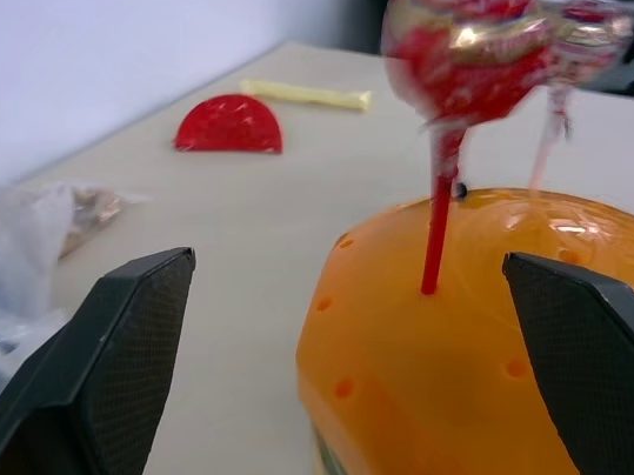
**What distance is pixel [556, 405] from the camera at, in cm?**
About 8.0 cm

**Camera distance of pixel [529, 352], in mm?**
About 89 mm

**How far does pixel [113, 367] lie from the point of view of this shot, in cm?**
About 6.4 cm

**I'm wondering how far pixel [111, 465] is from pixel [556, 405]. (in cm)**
About 7.2 cm

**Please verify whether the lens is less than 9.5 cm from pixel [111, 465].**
Yes

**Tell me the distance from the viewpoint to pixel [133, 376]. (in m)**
About 0.070 m

